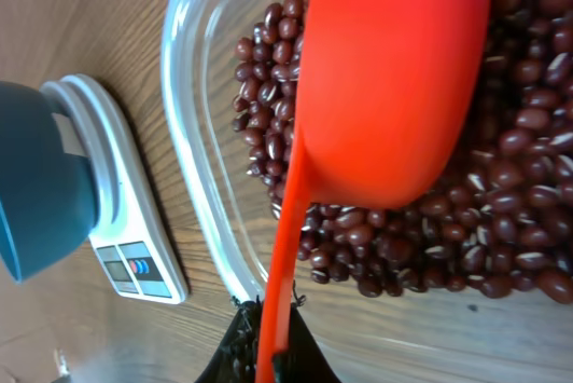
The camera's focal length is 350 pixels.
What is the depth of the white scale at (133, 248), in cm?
30.7
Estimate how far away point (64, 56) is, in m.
0.358
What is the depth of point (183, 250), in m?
0.289
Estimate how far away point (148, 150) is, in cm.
28.5
